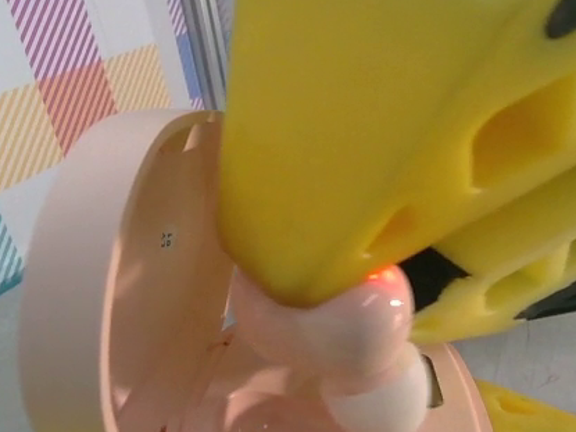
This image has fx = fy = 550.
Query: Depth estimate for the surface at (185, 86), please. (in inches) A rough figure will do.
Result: Depth: 30 inches.
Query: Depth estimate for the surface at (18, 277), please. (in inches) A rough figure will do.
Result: Depth: 23 inches.
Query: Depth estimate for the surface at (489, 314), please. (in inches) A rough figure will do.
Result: Depth: 3 inches.
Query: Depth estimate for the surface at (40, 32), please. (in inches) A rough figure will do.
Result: Depth: 23 inches.
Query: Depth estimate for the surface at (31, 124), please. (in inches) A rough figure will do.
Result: Depth: 23 inches.
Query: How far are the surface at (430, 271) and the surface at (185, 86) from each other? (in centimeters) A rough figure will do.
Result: Around 73 centimeters.
